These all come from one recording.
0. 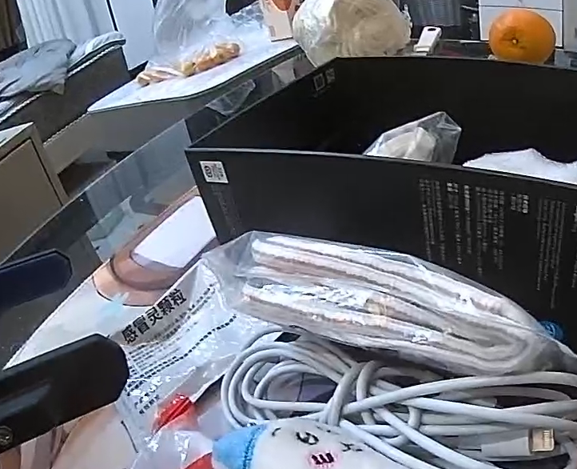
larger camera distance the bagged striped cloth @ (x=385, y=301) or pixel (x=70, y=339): pixel (x=70, y=339)
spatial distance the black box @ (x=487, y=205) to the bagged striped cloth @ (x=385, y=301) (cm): 4.1
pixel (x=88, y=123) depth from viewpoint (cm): 180.1
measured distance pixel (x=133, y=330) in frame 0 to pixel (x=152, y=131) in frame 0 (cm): 104.2
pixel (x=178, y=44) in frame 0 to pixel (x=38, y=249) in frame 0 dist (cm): 99.0
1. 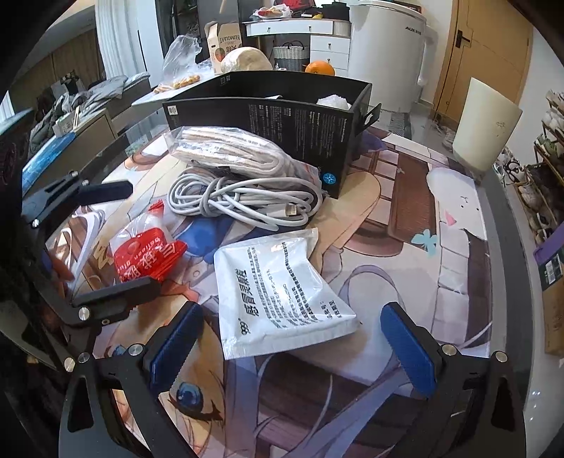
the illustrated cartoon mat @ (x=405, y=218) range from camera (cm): 15.8
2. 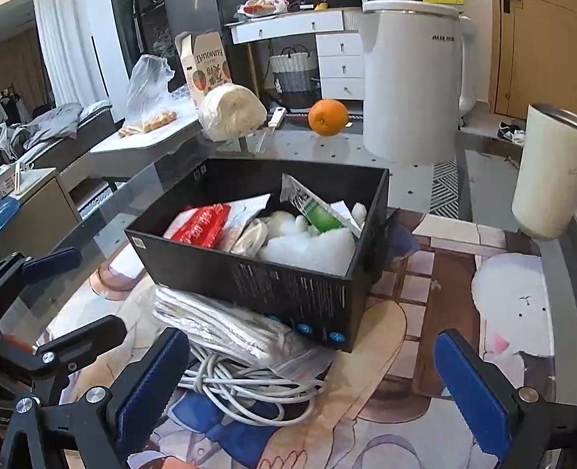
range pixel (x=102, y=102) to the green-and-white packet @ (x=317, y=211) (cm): 211.5
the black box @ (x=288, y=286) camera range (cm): 16.1
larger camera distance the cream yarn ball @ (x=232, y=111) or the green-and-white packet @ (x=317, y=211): cream yarn ball
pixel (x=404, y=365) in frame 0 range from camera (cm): 13.2
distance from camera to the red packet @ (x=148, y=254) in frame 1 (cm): 11.2
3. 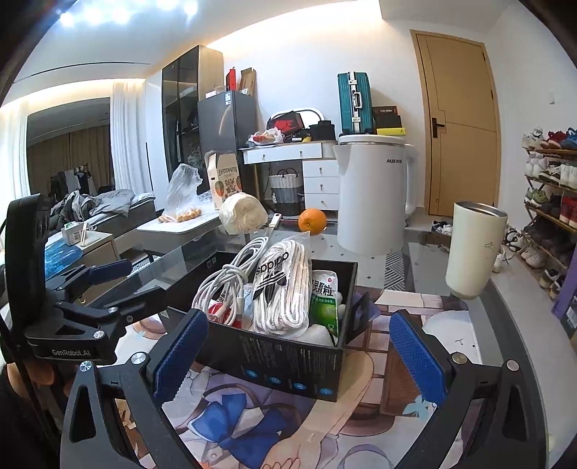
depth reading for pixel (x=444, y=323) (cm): 21.8
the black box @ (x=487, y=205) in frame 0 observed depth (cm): 13.0
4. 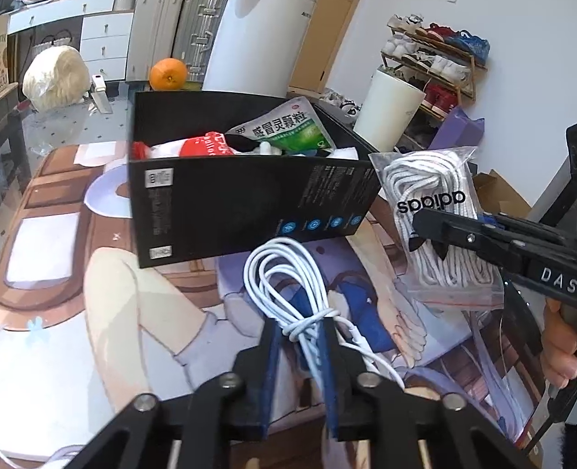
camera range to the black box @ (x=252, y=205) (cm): 15.9
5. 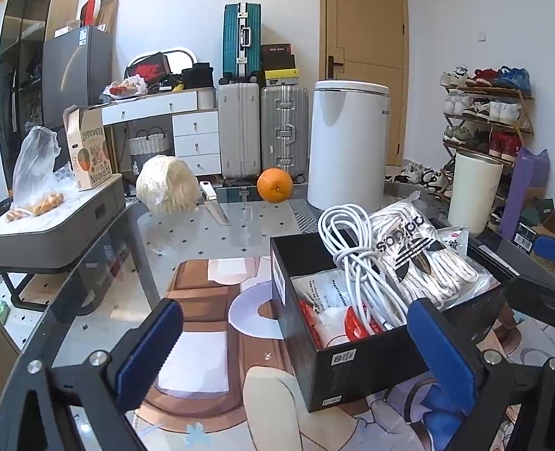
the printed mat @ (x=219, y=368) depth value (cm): 18.1
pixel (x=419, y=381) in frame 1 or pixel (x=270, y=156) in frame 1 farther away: pixel (x=270, y=156) in frame 1
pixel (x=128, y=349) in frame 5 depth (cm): 6.9
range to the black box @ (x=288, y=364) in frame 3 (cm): 14.4
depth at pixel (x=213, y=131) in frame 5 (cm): 181.7
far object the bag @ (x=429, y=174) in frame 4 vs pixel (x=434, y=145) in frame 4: pixel (x=434, y=145) in frame 4
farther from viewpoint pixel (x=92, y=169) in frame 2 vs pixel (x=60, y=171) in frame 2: pixel (x=92, y=169) in frame 2
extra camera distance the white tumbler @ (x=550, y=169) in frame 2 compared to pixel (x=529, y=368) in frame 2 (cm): 4.4
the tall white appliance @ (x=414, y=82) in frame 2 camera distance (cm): 31.1
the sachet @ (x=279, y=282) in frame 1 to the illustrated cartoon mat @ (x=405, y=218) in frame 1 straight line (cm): 11.5
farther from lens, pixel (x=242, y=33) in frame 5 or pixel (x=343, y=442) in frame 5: pixel (x=242, y=33) in frame 5
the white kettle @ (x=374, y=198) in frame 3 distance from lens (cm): 37.2
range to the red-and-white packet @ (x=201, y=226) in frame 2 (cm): 21.4
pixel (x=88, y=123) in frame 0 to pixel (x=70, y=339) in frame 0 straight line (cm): 177.1
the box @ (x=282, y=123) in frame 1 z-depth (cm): 13.2
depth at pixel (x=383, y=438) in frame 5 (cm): 12.1
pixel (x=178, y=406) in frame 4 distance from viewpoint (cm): 6.7
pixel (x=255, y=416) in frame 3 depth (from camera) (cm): 14.3
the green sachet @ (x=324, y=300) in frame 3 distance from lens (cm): 19.1
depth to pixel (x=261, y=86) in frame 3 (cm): 211.9
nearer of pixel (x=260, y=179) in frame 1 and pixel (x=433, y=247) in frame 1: pixel (x=260, y=179) in frame 1
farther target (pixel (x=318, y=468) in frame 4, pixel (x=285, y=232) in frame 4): pixel (x=285, y=232) in frame 4
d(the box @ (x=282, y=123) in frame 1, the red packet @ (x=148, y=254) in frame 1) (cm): 12.2
